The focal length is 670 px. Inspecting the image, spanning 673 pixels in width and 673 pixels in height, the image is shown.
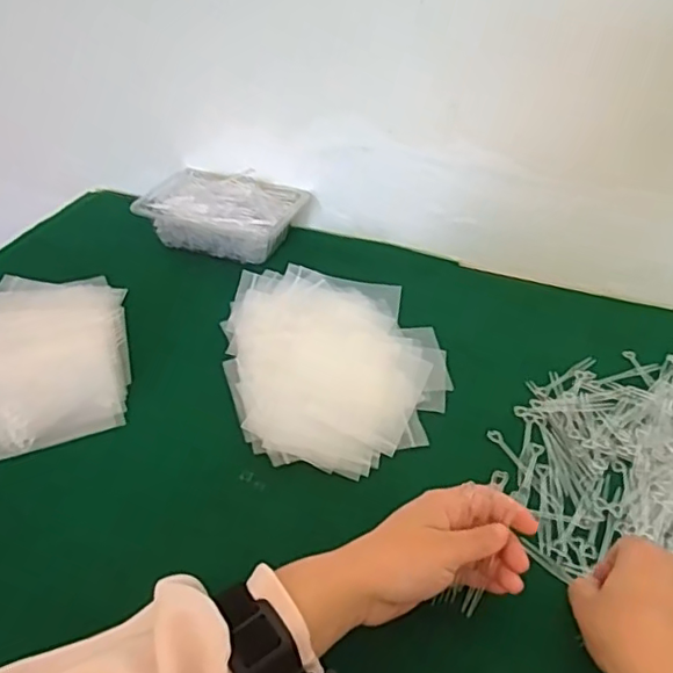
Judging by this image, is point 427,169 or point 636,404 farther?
point 427,169

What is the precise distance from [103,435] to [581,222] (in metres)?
0.52

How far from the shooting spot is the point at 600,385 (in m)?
0.61

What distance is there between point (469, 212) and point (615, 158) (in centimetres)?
15.7

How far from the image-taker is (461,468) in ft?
1.75

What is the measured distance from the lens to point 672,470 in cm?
52.0

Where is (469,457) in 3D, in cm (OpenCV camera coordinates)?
(10.8, 9.8, 54.1)

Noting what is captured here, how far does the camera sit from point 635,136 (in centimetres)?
64.3

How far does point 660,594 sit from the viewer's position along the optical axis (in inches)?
14.70

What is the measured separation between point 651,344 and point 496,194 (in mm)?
222

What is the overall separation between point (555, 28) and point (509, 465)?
416 mm

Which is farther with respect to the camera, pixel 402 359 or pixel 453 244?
pixel 453 244

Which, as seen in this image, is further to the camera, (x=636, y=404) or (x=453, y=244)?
(x=453, y=244)

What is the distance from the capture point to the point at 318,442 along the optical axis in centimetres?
53.5

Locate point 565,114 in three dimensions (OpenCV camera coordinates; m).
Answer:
(0.228, -0.221, 0.663)

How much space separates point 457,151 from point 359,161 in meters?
0.11

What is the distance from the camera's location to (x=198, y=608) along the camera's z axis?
342 mm

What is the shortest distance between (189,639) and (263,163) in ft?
1.99

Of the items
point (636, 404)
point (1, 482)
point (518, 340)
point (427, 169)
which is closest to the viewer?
point (1, 482)

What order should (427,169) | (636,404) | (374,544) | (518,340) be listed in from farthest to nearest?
(427,169)
(518,340)
(636,404)
(374,544)

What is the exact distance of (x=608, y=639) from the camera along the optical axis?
37.1 cm

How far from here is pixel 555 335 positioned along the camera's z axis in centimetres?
67.0

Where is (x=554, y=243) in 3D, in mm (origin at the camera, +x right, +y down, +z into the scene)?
(236, -101, 722)
